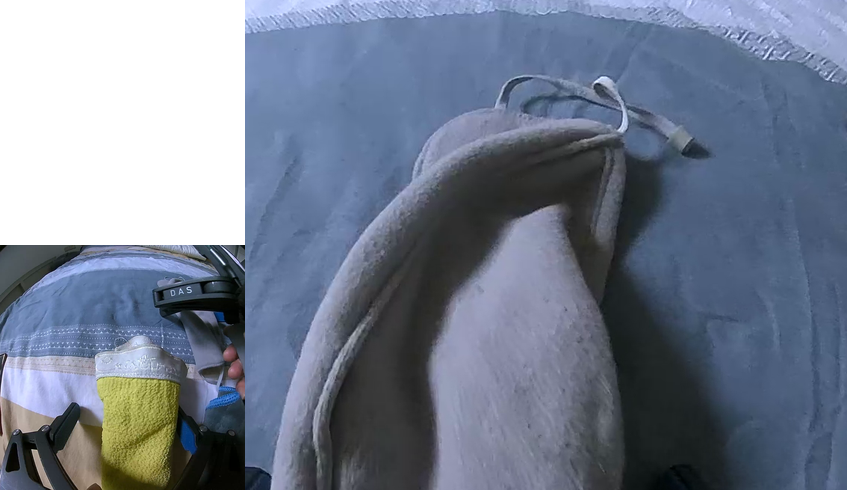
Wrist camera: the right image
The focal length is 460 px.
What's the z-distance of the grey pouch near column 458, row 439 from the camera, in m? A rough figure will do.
0.07 m
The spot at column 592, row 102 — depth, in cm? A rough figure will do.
16 cm
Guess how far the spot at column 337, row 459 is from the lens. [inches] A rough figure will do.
3 in
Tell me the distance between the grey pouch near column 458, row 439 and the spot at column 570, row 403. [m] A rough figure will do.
0.02 m
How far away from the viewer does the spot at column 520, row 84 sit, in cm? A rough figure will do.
17 cm
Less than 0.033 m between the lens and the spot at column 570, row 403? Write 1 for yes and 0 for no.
0
